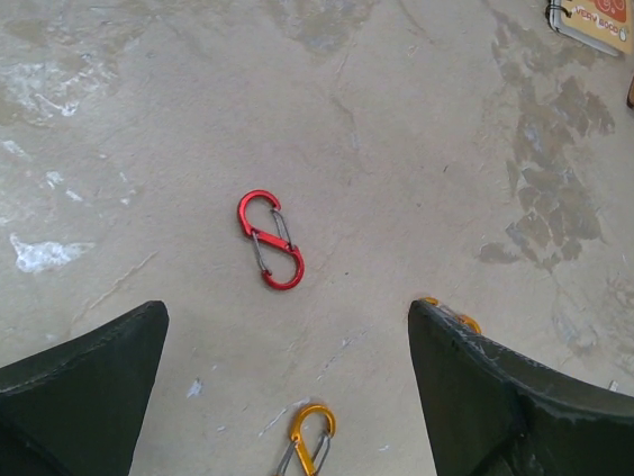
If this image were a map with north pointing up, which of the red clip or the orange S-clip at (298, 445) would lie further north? The red clip.
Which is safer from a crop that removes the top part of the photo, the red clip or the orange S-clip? The orange S-clip.
